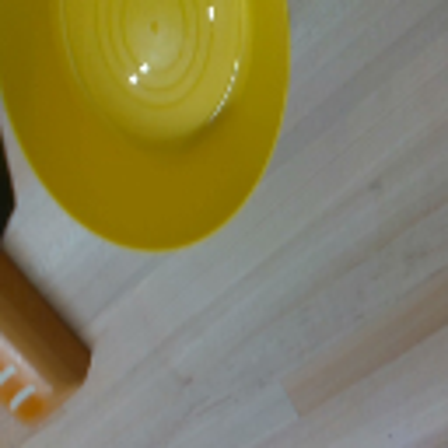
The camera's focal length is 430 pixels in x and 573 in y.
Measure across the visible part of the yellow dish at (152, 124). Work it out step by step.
True size ≈ 11.6 cm
Edge pixels: (15, 124), (278, 124)
Apparent size = 278 - 15 = 263 px
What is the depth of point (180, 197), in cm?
21.3
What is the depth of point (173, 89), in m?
0.22
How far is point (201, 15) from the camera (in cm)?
20.5
